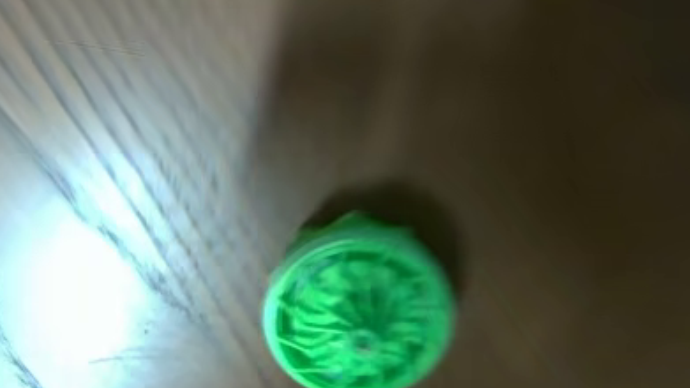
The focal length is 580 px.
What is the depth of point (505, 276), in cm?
17.4
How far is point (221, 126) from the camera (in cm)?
16.4
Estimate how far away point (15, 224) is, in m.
0.179
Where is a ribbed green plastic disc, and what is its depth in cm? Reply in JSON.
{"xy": [357, 318], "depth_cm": 15.8}
